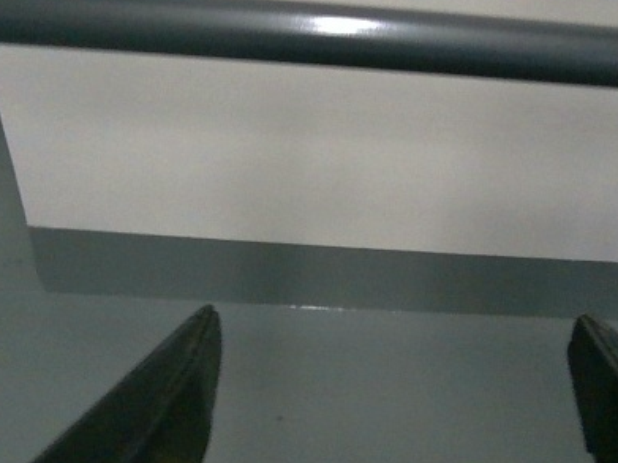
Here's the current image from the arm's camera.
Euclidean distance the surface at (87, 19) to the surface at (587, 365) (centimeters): 21.7
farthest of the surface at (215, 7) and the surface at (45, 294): surface at (45, 294)
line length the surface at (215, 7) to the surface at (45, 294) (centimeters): 80.0
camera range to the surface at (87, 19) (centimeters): 23.9
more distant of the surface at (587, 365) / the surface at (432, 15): surface at (432, 15)
